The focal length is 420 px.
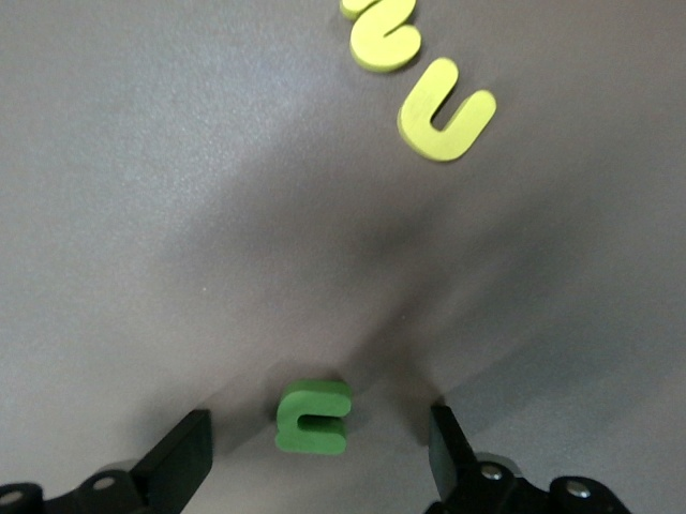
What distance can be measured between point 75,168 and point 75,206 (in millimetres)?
11

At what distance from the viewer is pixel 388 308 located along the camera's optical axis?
136mm

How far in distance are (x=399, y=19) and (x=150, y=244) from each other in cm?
9.8

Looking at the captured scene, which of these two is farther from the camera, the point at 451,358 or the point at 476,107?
the point at 451,358

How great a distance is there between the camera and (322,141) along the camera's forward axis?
0.12 m

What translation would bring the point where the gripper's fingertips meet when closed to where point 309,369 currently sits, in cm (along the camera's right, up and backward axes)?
(-0.2, 2.6, 2.4)

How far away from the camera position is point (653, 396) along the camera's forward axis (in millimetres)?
147

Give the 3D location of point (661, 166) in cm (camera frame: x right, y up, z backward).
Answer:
(10.0, 3.0, -13.0)

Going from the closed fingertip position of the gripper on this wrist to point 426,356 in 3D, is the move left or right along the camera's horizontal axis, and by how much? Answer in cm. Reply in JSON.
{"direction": "right", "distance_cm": 3.7}

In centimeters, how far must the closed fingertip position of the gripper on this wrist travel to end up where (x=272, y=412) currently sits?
2.8

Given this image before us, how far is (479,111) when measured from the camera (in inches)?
4.72

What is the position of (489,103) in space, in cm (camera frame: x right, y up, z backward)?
(4.1, 4.6, -11.9)

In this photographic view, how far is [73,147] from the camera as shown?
0.12m

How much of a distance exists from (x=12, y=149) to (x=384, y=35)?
0.371ft

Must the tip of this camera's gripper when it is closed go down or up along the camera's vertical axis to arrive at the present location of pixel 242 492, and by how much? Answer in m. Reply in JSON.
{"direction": "down", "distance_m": 0.021}

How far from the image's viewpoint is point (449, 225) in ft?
0.43

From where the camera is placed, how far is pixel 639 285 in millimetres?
138

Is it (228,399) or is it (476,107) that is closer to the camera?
(476,107)

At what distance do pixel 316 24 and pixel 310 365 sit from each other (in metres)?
0.10

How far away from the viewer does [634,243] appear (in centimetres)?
13.5

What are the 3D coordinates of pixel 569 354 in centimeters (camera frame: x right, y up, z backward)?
(7.7, -3.2, -14.3)

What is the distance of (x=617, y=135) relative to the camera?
0.13m

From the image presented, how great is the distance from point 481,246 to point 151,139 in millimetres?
107

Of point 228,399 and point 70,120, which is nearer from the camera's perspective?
point 70,120
